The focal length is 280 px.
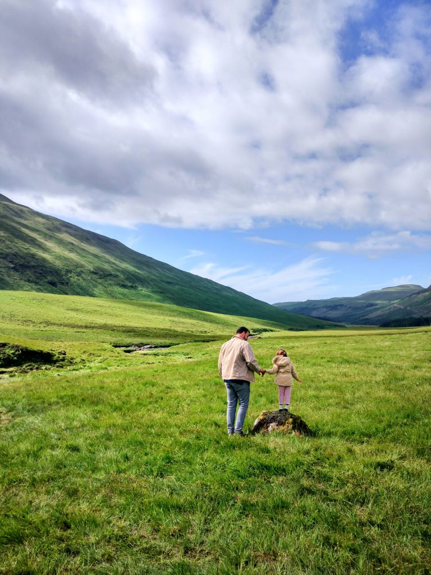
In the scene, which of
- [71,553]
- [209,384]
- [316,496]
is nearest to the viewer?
[71,553]

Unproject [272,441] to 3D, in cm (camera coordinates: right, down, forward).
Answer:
(173, 467, 864)

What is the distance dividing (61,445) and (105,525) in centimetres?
466

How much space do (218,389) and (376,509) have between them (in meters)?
11.2

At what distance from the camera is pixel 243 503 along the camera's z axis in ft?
19.7

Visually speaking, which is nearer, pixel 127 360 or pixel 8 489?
pixel 8 489

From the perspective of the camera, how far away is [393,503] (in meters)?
5.66

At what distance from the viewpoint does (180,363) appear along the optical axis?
29.3m

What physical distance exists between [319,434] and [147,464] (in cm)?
556

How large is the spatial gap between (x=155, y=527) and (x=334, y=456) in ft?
15.8

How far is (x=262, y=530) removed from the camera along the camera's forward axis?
511cm

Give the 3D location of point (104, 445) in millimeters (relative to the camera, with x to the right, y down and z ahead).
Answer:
(-3571, 5071, 9141)

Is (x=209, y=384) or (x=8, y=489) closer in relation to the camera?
(x=8, y=489)

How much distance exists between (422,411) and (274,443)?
22.5 feet

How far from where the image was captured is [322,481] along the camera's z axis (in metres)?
6.64

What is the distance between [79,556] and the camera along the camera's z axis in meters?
4.86

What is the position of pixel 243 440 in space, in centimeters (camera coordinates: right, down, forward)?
(86, 475, 880)

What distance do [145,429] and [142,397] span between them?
4.88m

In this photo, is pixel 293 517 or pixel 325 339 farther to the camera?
pixel 325 339

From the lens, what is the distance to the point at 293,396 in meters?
14.3

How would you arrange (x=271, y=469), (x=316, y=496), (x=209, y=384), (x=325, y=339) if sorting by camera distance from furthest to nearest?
(x=325, y=339) > (x=209, y=384) > (x=271, y=469) > (x=316, y=496)

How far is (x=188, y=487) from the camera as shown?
6613 mm

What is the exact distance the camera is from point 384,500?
18.9 feet
